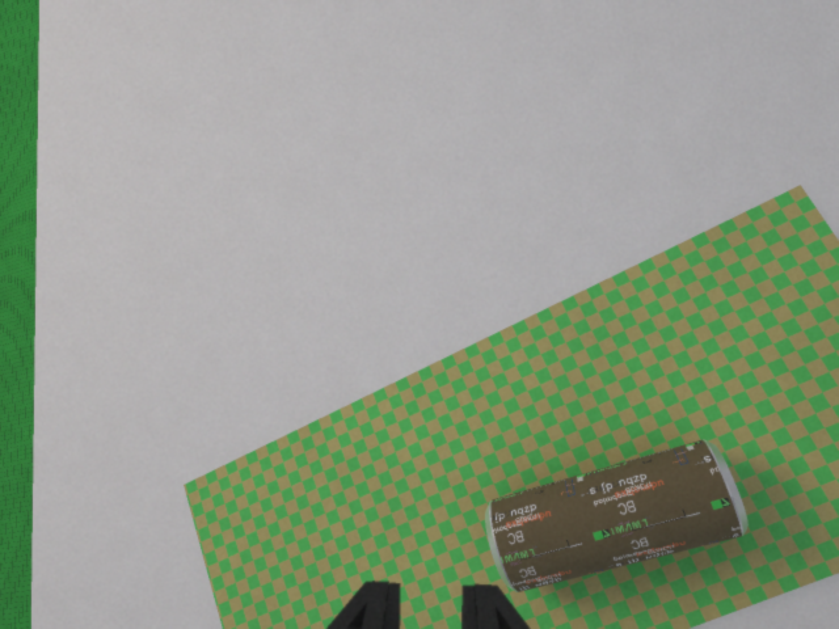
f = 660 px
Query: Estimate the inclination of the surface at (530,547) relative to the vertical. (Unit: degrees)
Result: About 84°
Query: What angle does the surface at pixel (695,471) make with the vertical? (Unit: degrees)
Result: About 62°
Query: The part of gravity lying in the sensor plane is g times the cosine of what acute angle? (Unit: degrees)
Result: About 68°
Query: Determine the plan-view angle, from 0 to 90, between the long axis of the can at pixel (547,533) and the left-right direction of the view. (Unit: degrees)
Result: About 16°
